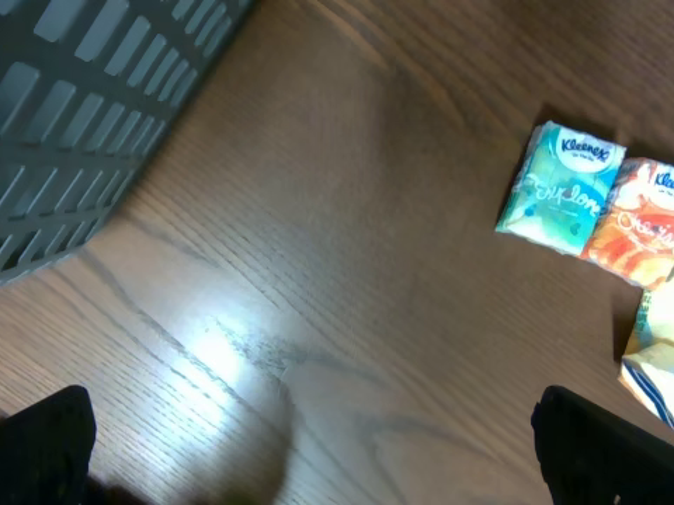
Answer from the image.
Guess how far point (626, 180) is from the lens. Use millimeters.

Around 294 mm.

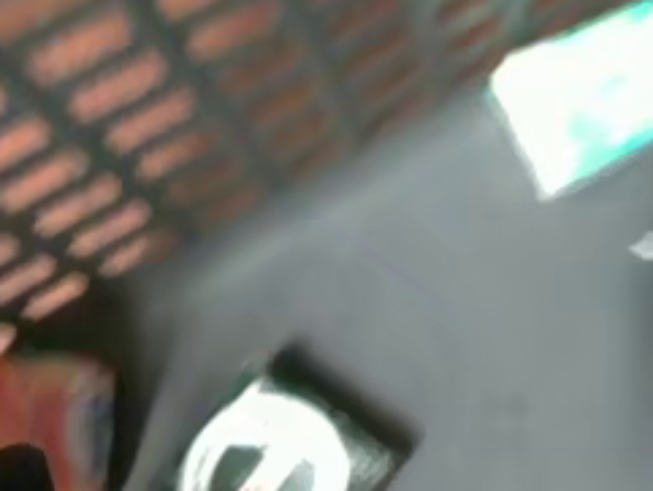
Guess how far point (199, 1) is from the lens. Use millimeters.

Around 235 mm.

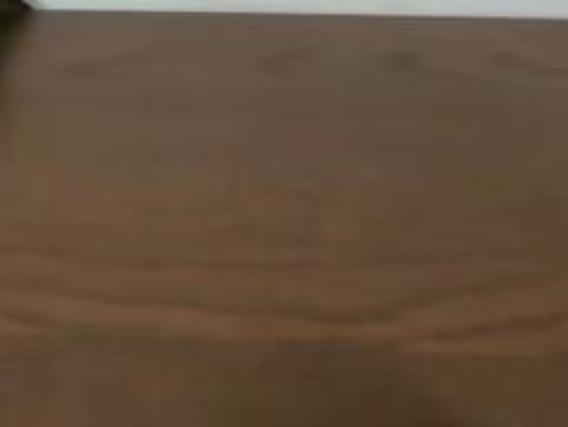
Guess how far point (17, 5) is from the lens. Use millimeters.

Around 585 mm.

